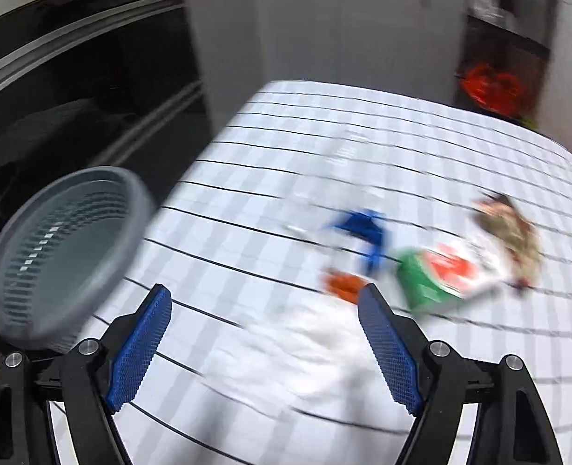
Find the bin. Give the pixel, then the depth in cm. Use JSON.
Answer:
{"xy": [63, 257], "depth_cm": 36.8}

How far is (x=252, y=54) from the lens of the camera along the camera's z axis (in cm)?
105.2

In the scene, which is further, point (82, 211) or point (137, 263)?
point (82, 211)

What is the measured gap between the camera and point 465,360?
69 mm

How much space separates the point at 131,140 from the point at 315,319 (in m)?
0.614

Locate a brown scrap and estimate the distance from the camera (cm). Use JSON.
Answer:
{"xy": [510, 229], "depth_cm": 21.8}

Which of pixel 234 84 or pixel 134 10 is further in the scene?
pixel 234 84

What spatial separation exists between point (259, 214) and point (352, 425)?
0.210m

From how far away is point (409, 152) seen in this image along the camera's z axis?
0.349 metres

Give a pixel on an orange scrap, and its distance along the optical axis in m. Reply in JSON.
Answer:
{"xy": [345, 285], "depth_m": 0.206}

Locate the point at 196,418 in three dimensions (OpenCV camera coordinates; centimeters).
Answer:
(-5.8, 12.7, 15.8)

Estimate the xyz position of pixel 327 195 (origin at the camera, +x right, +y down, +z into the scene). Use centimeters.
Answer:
(4.4, -3.8, 30.0)

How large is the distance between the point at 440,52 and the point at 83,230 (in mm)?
1297

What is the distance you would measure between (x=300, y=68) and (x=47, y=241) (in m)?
1.180

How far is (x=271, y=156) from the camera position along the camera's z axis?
355 mm

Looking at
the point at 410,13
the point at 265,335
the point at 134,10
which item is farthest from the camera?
the point at 410,13

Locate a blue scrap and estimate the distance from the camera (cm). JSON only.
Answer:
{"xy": [366, 231], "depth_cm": 24.1}

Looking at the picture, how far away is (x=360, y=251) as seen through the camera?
249 millimetres

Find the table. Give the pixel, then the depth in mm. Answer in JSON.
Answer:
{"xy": [434, 167], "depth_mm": 327}

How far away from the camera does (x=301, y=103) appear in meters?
0.460

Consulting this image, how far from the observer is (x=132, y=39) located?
472mm

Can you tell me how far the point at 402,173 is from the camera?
12.63 inches
